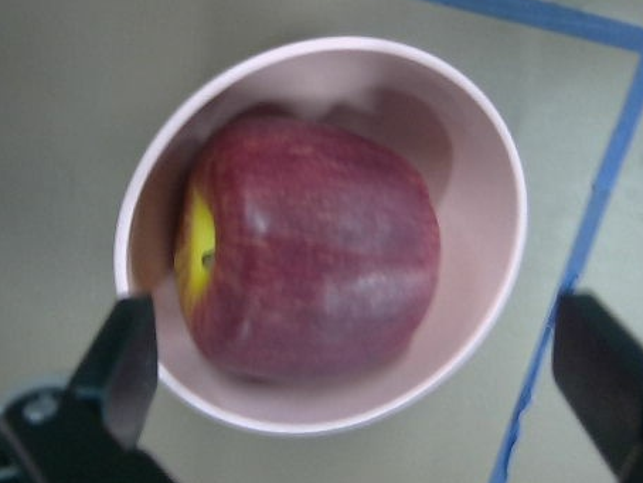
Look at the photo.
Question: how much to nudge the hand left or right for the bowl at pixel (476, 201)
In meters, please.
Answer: Maybe 0.04 meters right.

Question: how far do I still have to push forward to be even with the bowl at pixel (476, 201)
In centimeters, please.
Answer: It's 6 centimeters.

